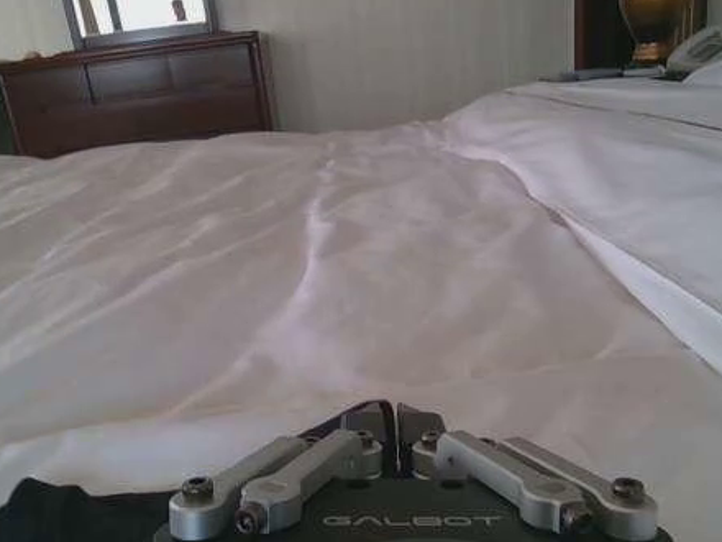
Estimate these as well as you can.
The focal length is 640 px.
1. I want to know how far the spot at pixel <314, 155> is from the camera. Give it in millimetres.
I'd estimate 1128 mm.
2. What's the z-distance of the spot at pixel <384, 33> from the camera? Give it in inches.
I'd say 126 in.
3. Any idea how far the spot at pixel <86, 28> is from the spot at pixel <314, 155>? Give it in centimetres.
Somewhere around 249 cm.
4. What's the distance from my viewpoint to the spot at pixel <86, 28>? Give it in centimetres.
It's 307 cm away.
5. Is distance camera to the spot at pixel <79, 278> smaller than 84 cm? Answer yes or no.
yes
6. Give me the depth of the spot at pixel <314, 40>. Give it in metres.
Its depth is about 3.19 m.
